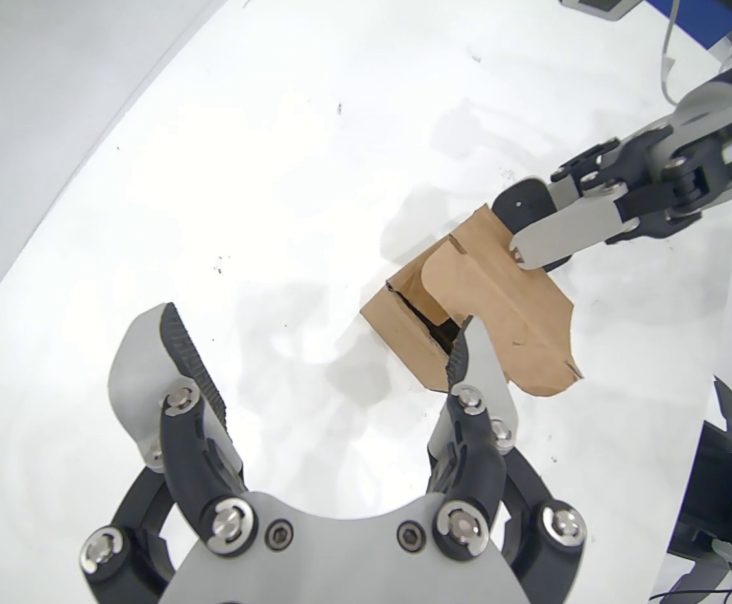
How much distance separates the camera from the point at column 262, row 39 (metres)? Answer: about 0.280 m
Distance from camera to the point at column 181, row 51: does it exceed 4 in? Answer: yes
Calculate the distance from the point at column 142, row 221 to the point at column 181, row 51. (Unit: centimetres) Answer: about 16.5 cm
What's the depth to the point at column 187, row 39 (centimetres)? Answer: about 101.5 cm
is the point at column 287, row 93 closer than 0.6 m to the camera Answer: yes
